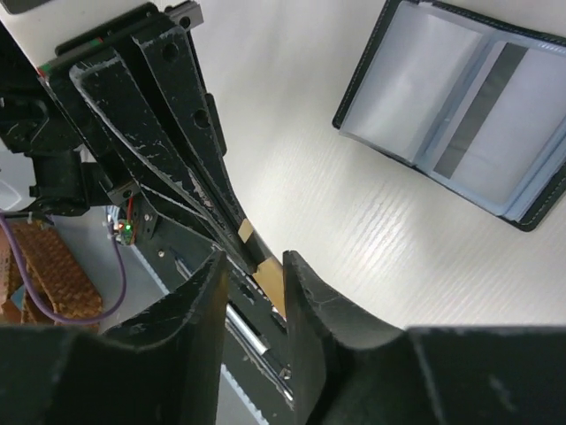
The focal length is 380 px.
[request] Give the depth of the surface at column 551, row 81 relative to the camera. Answer in inches. Just the number.
[reply] 8.7
[request] What's the distance from my viewpoint to the surface at column 203, row 158? Answer in inches. Just the number.
[reply] 7.3
[request] What's the z-distance of the surface at column 116, row 218 from the camera? Answer in inches. Just the number.
[reply] 23.3
